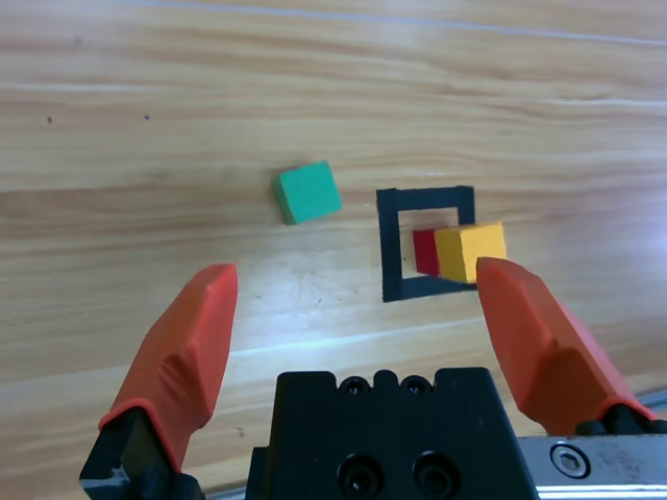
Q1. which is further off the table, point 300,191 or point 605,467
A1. point 605,467

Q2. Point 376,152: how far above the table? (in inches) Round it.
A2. 0 in

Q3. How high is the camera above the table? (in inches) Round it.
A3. 14 in

